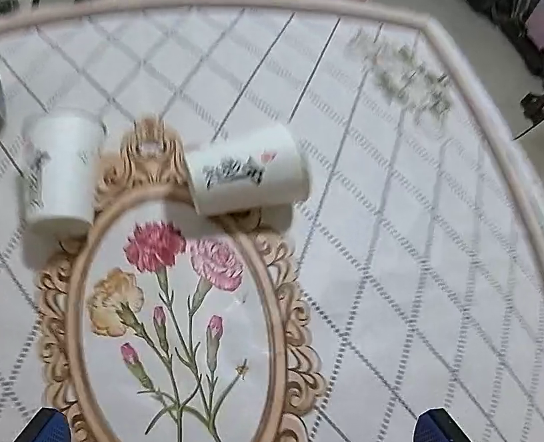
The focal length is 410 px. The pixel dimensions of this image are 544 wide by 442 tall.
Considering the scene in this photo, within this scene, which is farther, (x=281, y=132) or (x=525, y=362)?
(x=525, y=362)

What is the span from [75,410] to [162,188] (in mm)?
198

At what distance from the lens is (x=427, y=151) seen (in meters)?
0.450

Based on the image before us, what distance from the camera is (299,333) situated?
319 millimetres

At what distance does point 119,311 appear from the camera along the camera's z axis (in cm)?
29.5

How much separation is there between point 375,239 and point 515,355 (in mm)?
198

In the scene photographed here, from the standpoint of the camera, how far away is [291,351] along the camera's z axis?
1.018 ft

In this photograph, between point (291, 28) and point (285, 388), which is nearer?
point (285, 388)

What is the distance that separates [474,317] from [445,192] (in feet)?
0.458

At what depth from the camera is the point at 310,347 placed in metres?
0.315

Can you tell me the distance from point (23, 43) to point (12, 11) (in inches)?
27.20

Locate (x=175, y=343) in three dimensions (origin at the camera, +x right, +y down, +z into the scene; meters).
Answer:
(-0.073, 0.091, 0.293)

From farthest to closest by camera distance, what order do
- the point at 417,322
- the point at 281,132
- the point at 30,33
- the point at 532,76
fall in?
the point at 532,76, the point at 30,33, the point at 417,322, the point at 281,132

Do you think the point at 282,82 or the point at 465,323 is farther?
the point at 282,82

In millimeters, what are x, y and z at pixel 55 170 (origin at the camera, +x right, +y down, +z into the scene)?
(-157, -43, 273)

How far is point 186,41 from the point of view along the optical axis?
1.471 ft

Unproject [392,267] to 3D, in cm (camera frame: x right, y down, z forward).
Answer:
(11.1, 4.0, 36.8)

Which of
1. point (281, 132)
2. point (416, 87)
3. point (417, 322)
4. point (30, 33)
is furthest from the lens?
point (416, 87)

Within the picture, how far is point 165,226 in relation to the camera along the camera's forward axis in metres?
0.335

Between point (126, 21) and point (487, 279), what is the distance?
1.673 ft

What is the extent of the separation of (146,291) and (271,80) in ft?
0.888

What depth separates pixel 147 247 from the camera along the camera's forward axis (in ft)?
1.062

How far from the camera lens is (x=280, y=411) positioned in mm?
287
